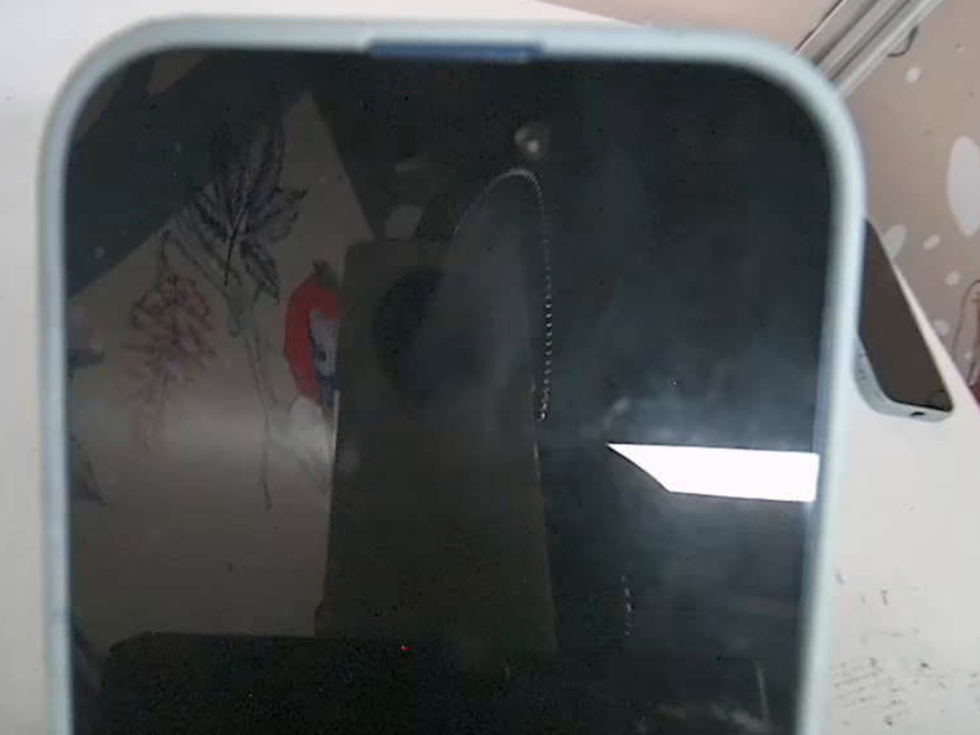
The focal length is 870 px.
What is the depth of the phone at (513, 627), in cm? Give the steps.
Physical span ≈ 7.3 cm
Edges: (52, 627), (828, 627)
Span in pixels = 828 - 52 = 776 px
Distance = focal length * physical span / span in pixels = 870 * 7.3 / 776 = 8.2 cm
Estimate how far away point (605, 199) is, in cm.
7.7
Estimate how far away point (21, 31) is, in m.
0.351
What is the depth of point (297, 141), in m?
0.076
